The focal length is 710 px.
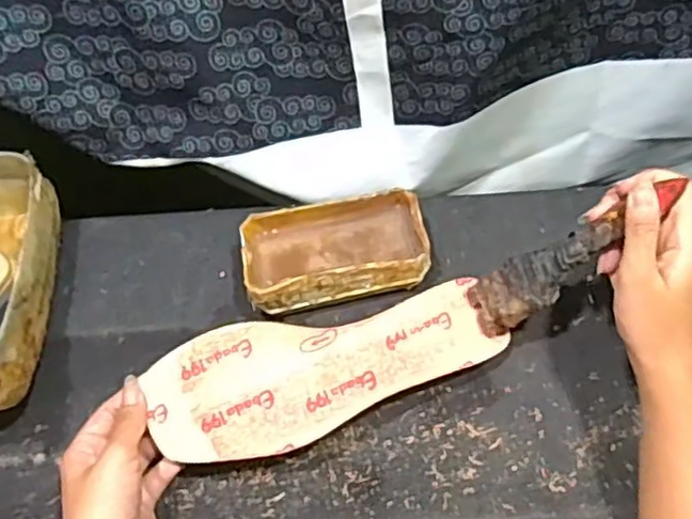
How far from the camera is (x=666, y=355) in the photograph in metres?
0.376

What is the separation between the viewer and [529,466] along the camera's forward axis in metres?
0.457

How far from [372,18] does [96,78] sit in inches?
9.38

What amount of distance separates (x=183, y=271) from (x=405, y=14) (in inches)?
10.21

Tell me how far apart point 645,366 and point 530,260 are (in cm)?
9.8

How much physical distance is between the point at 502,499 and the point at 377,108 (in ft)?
1.144

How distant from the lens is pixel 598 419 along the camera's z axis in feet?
1.549

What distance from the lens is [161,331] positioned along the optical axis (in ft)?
1.688

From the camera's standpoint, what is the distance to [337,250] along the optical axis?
516 millimetres

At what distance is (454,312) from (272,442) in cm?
14.8

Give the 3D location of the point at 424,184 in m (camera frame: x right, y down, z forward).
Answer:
(0.078, -0.073, 0.679)

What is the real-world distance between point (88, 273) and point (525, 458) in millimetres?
342

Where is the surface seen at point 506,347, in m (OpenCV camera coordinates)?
(0.113, 0.061, 0.485)

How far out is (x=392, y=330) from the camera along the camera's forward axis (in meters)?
0.475

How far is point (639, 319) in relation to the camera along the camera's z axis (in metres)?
0.380

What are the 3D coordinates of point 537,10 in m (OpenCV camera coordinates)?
(0.156, -0.200, 0.560)

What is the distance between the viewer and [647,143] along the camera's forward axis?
0.741m

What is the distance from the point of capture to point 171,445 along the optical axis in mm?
452
